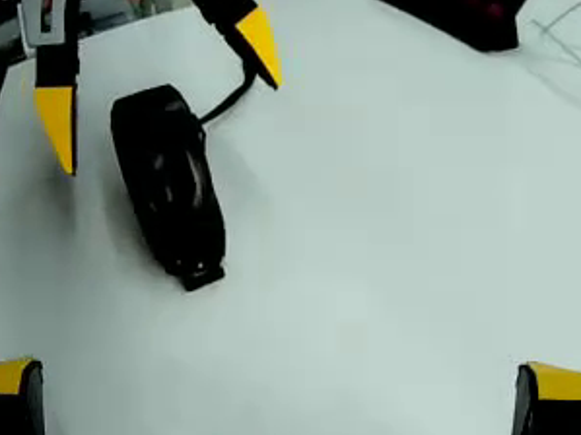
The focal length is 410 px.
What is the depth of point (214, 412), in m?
0.165
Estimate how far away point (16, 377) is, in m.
0.081
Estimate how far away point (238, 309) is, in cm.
20.8
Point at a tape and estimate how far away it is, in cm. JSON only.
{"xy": [171, 179], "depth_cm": 20.0}
